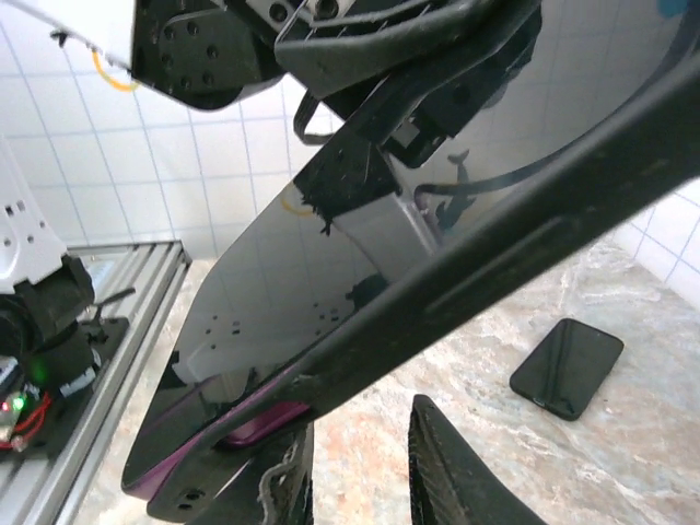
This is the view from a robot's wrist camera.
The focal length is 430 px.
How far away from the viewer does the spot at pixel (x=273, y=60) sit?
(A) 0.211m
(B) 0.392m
A
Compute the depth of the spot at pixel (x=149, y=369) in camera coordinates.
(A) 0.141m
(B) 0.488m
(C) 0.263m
B
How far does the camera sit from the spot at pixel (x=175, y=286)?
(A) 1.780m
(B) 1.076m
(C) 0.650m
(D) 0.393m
C
